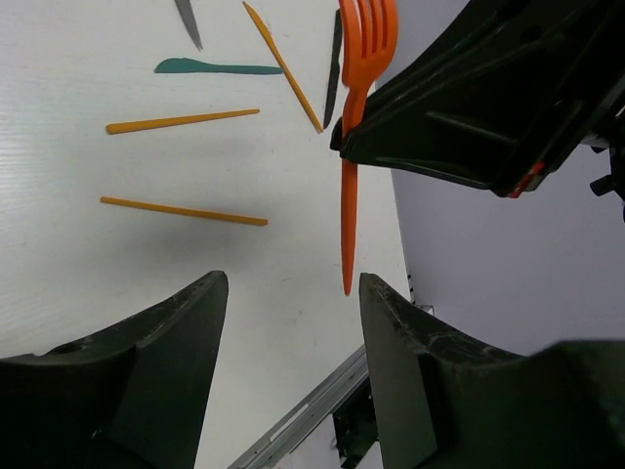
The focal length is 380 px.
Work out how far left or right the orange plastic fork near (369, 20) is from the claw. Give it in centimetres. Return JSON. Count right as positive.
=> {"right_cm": 2.4}
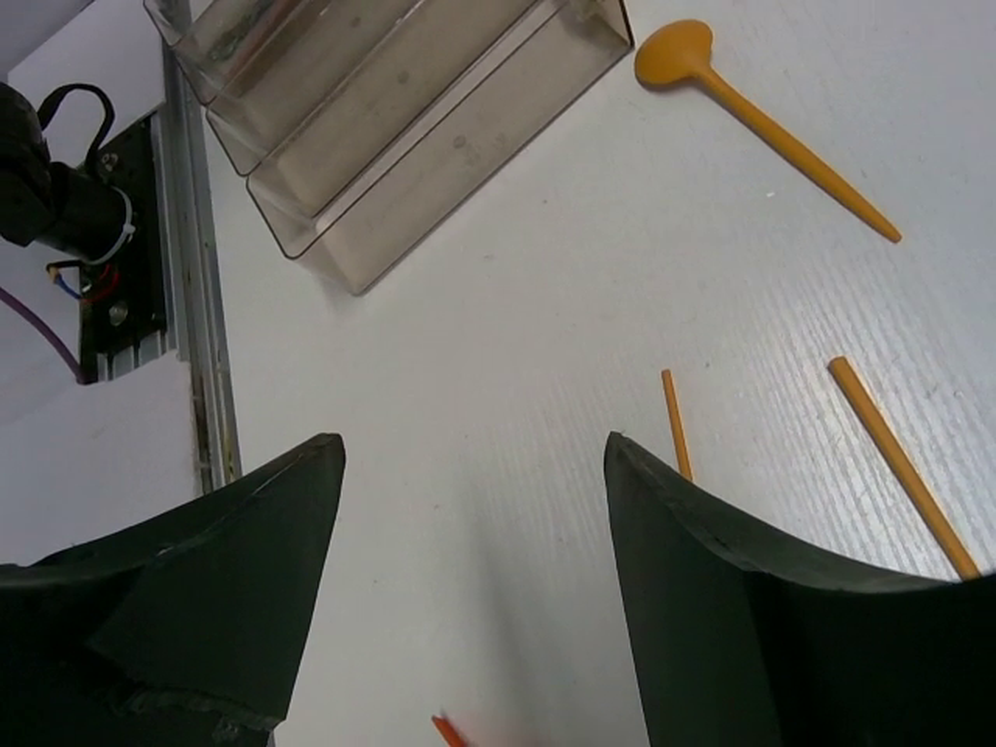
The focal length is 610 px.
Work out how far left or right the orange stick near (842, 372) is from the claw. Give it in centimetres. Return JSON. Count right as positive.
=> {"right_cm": 15.5}
